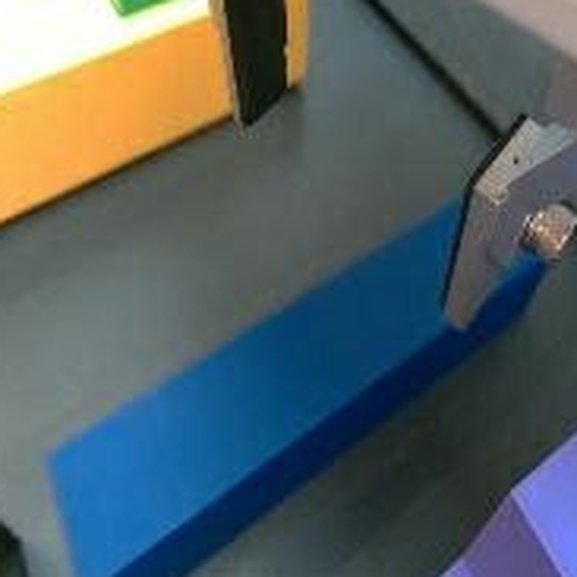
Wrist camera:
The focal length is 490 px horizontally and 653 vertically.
- I'd like to know how much farther the spot at pixel x=291, y=149 is than the spot at pixel x=36, y=477 from where the camera is. No need to be exact.
- about 0.08 meters
- Could you check which is nearer to the camera, the spot at pixel x=165, y=502 or the spot at pixel x=408, y=48?
- the spot at pixel x=165, y=502
- How far away from the viewer does the spot at pixel x=234, y=266 sit? No need to be exact.
- about 0.24 meters
- Where along the depth axis is the spot at pixel x=124, y=165, counting from the camera? No need to be exact.
- about 0.27 meters
- What's the camera's distance to the spot at pixel x=39, y=4? No need to be exact.
- about 0.24 meters
- Compute the norm of the vector from the spot at pixel x=124, y=165 to the spot at pixel x=36, y=477. No need to be exact.
- about 0.13 meters
